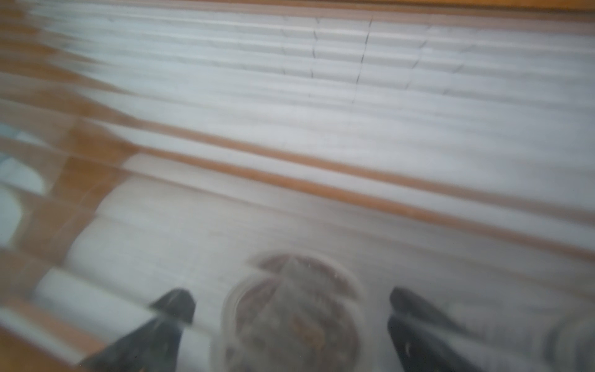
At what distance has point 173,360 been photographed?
87 millimetres

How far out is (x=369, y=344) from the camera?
150 millimetres

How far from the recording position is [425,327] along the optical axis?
7.6 cm

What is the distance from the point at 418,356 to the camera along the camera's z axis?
0.268 ft

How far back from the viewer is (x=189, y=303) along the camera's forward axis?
9.5 centimetres

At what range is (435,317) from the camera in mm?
156

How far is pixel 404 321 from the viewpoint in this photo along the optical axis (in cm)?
8.5

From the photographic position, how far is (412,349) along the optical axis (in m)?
0.083
